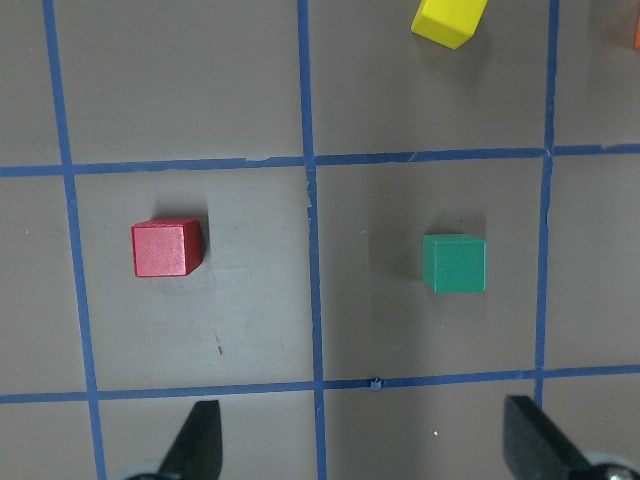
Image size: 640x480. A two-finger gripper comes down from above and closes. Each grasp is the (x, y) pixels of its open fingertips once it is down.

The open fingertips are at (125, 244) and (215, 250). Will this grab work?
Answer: Yes

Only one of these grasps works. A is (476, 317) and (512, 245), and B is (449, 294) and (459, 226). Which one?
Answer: B

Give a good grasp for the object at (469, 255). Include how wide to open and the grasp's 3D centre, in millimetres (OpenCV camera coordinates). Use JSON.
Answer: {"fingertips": [[446, 296], [452, 223]], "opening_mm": 75, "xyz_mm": [127, 19, 464]}

